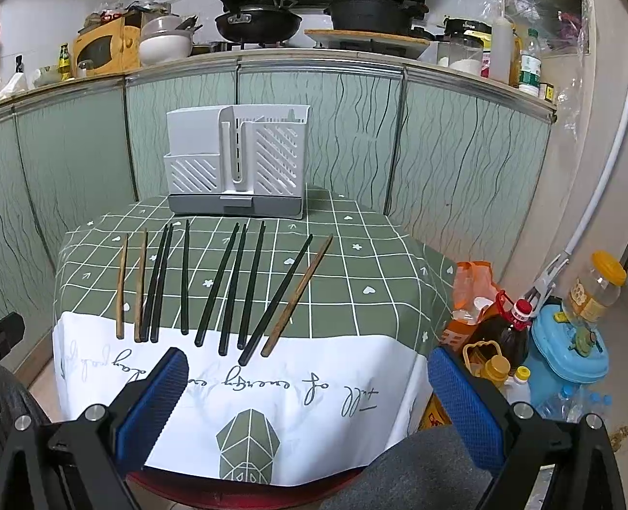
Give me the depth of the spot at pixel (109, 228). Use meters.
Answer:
Looks like 0.435 m.
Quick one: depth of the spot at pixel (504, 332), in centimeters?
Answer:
Maybe 54.6 cm.
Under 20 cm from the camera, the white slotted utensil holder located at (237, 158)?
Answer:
no
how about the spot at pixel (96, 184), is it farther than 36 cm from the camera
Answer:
yes
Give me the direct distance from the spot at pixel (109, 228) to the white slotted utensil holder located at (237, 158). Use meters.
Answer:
Estimated: 0.261 m.
